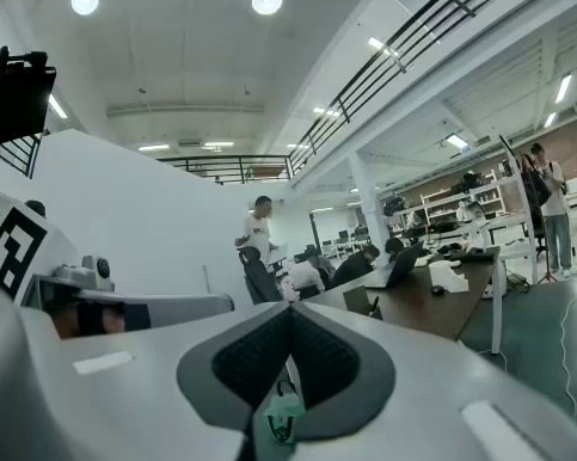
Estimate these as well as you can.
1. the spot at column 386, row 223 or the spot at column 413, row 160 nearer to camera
spot at column 386, row 223
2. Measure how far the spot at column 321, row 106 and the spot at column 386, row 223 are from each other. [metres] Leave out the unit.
4.00
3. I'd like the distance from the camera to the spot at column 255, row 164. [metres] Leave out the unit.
4.54
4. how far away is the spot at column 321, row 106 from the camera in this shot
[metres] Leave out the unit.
4.48
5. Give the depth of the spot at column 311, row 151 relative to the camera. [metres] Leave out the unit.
4.19
